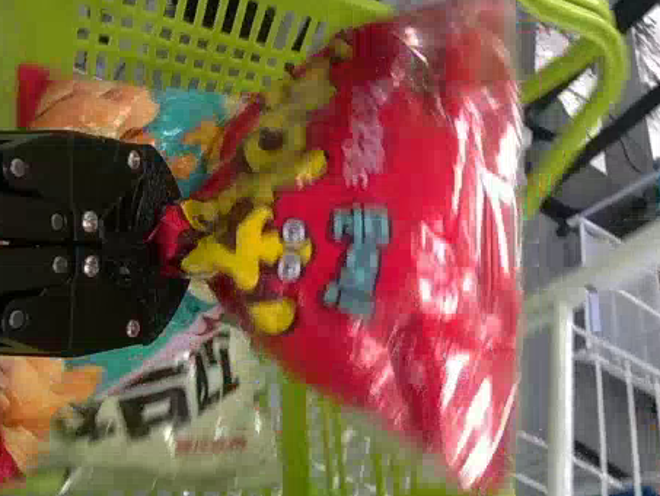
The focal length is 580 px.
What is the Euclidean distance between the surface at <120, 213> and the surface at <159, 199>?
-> 0.5 in.
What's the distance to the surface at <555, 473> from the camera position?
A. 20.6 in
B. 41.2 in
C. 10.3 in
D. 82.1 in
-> C
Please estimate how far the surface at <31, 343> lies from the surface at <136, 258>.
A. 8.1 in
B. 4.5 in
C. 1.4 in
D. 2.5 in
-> C
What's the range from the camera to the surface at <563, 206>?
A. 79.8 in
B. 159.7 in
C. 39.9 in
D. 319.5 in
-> A
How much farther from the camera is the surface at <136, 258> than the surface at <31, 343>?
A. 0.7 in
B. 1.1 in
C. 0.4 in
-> B
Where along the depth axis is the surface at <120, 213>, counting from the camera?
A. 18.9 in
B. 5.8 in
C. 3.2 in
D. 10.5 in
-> B
